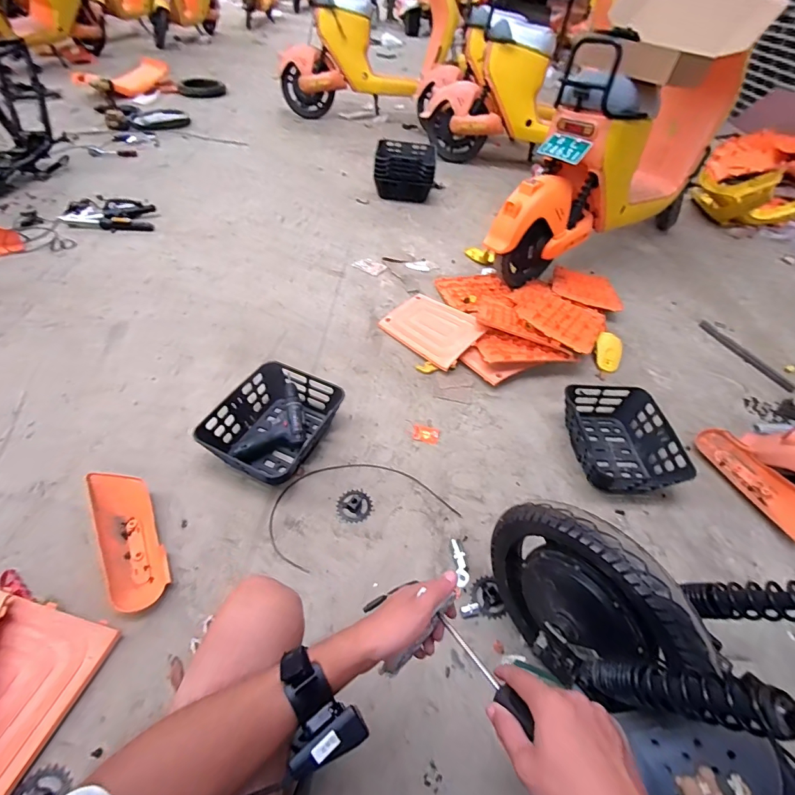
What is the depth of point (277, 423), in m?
1.03
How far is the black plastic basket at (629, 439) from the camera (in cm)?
117.1
